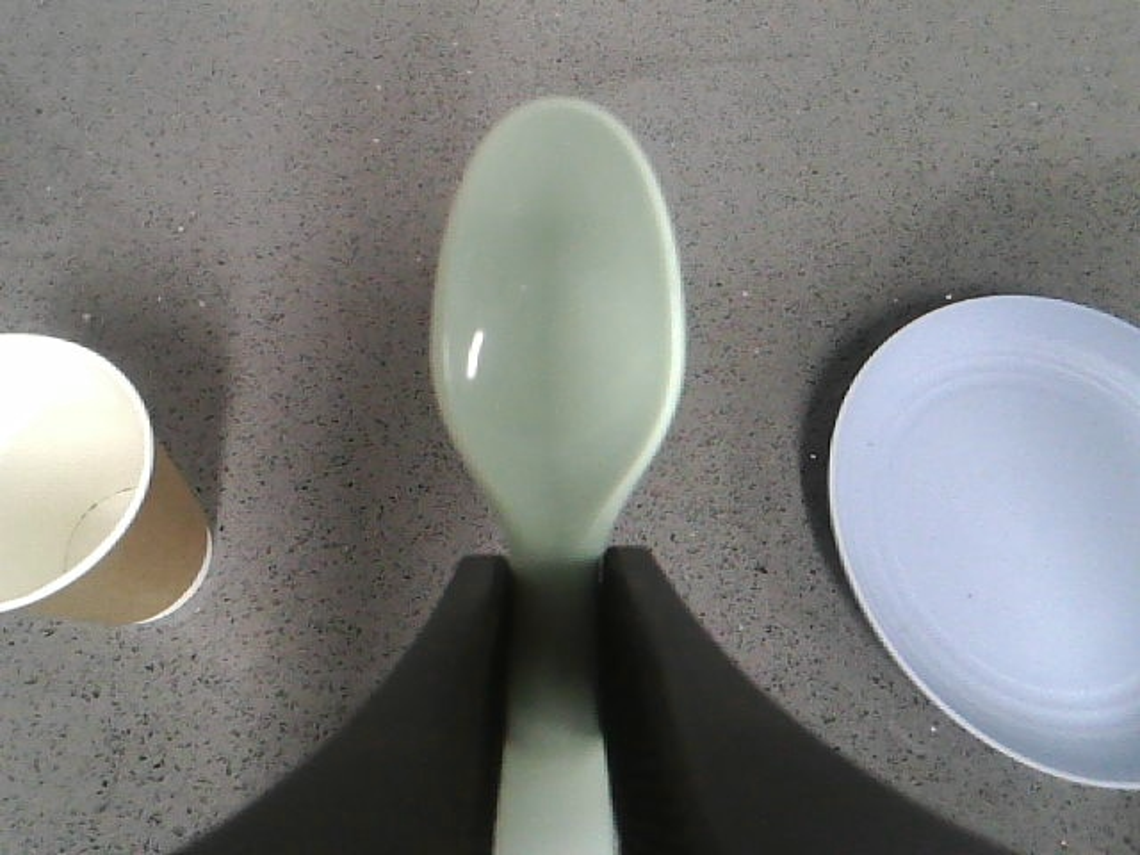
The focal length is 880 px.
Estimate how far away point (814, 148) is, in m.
0.50
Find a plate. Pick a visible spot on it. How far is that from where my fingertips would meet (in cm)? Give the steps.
Where the fingertips would meet: pixel (554, 608), depth ≈ 12.0 cm
Plate: pixel (984, 476), depth ≈ 41.8 cm
Ahead = object depth − fingertip depth = 41.8 − 12.0 = 29.8 cm
Right of the fingertips ≈ 20.3 cm
Down from the fingertips ≈ 1.1 cm
Distance = √(ahead² + right² + down²) = √(29.8² + 20.3² + 1.1²) = 36.1 cm
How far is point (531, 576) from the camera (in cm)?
11.5
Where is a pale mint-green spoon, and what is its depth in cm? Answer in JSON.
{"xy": [556, 312], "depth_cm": 12.9}
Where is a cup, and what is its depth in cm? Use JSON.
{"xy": [113, 560], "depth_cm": 26.8}
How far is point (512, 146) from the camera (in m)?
0.14
